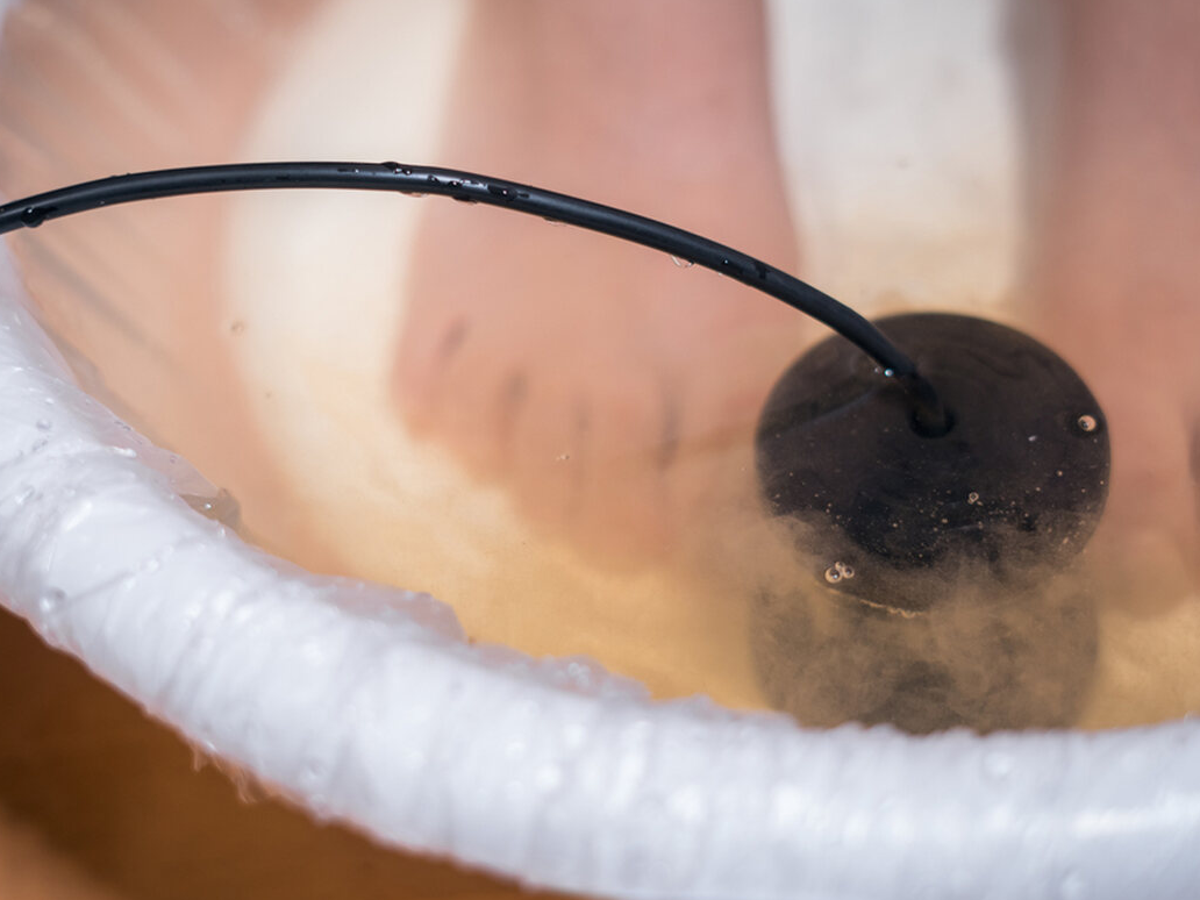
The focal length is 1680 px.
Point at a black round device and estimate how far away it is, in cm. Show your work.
Location: (931, 531)
Edge pixels: (913, 728), (951, 314)
Span in pixels = sqrt((951 - 913)^2 + (728 - 314)^2) = 416 px
Real span: about 7.6 cm
Depth = focal length * real span / span in pixels = 1680 * 7.6 / 416 = 30.7 cm
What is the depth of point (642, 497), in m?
0.334
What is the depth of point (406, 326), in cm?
35.2
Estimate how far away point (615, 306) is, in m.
0.357
